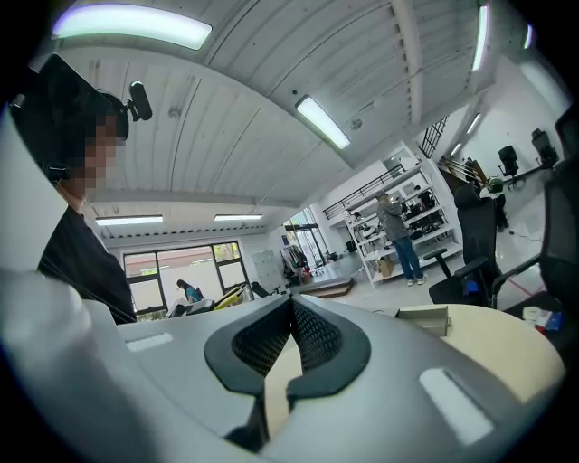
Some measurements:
Q1. the depth at the point at [355, 195]? I need it in m. Round it.
A1. 8.1 meters.

Q2. Estimate the camera's range to the point at [171, 212]. I need it in m. Round it.
A2. 2.3 meters.

Q3. how far away is the point at [183, 151] from the camera in this shot
I need it in m. Round it.
A3. 1.3 meters.

Q4. Report the depth value at the point at [210, 257]. I need it in m. Round it.
A4. 3.9 meters.

